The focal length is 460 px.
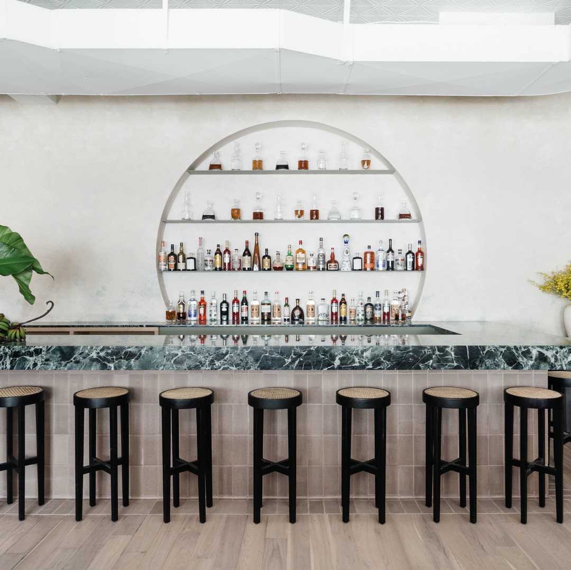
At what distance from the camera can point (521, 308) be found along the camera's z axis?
4.36 metres

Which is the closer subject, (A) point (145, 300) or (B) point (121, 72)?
(B) point (121, 72)

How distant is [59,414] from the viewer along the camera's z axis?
8.96 ft

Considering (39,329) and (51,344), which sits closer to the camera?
(51,344)

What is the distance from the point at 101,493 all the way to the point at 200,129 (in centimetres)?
314

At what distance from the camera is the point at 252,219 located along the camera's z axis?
4.40m

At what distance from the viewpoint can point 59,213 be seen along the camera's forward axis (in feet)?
14.3

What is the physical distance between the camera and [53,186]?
172 inches

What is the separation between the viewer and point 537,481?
2727 mm

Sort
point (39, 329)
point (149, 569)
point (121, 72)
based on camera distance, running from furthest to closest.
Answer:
point (39, 329) > point (121, 72) > point (149, 569)

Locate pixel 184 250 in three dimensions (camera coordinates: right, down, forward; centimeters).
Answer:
(-98, -34, 448)

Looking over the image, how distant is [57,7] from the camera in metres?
3.35

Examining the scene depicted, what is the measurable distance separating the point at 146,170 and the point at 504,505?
152 inches

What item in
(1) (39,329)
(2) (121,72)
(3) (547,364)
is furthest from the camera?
(1) (39,329)

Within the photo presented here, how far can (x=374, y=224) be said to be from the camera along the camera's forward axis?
4.48m

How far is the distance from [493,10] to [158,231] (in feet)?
10.7

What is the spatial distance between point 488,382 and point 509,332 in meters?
0.69

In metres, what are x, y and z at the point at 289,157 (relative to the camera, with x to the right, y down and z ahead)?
(0.04, -1.23, 4.47)

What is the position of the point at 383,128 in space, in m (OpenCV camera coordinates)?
(0.91, -1.46, 4.32)

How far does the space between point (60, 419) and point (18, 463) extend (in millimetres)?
319

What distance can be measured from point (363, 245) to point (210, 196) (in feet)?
5.08

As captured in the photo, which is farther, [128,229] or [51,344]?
[128,229]

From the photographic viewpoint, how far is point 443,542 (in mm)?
2240
